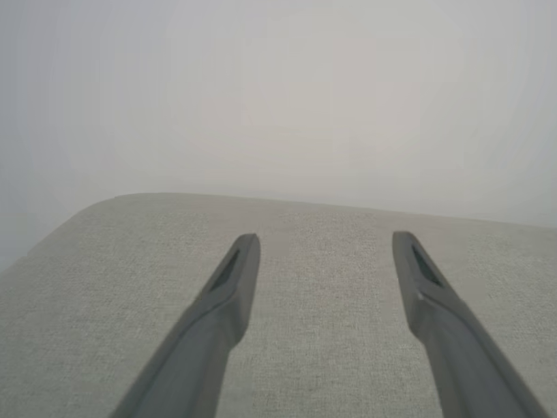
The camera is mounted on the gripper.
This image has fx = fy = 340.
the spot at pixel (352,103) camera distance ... 526 millimeters
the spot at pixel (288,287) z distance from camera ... 296 millimeters
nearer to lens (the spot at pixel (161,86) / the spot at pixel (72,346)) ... the spot at pixel (72,346)
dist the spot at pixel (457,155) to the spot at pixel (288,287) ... 439 millimeters
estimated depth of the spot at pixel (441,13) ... 438 millimeters
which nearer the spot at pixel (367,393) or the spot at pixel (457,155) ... the spot at pixel (367,393)
